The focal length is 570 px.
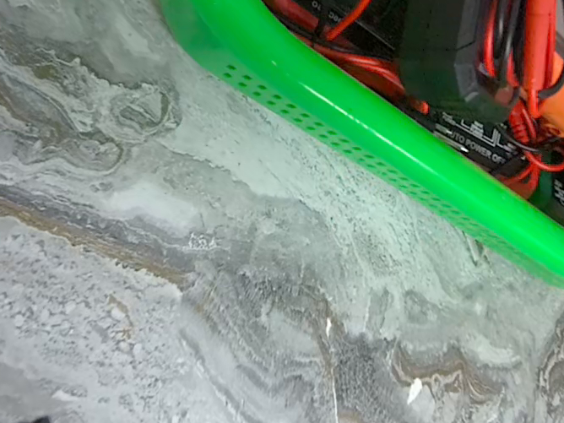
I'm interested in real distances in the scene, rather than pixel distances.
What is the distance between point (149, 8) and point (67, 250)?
9.4 centimetres

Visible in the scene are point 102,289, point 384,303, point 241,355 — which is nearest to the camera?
point 102,289

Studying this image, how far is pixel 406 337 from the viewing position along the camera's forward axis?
29.2 centimetres

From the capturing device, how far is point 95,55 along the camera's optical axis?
0.714 ft

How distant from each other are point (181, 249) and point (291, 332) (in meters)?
0.061

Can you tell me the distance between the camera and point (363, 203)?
0.284 meters

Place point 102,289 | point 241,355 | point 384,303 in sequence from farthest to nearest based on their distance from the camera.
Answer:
point 384,303
point 241,355
point 102,289

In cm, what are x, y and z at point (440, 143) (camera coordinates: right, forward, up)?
(5.1, 17.7, 2.0)

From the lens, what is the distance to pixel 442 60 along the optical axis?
169 millimetres

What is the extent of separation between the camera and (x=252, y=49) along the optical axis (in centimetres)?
14.6

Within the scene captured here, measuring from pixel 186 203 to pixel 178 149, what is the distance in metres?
0.021

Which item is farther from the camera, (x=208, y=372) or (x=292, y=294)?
(x=292, y=294)

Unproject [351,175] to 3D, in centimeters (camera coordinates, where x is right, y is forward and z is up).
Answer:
(3.5, 28.1, 1.8)

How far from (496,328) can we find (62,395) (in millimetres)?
230

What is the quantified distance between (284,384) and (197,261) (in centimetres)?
6.3

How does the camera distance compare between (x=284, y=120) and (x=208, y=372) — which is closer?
(x=208, y=372)

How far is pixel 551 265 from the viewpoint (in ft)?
0.683

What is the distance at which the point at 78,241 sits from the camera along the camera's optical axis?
0.213 m

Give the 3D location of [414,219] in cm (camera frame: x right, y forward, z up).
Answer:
(7.1, 30.1, -0.3)

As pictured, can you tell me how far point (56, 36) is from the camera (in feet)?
0.691

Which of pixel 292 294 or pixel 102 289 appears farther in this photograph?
pixel 292 294

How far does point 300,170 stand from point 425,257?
0.288 feet

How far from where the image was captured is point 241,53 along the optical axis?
0.146 metres
